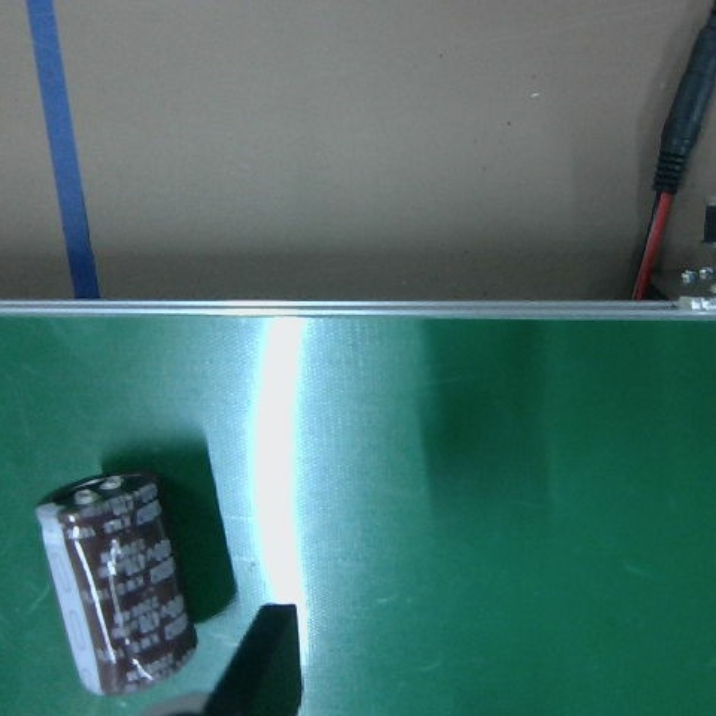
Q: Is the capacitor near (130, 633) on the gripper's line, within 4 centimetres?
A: No
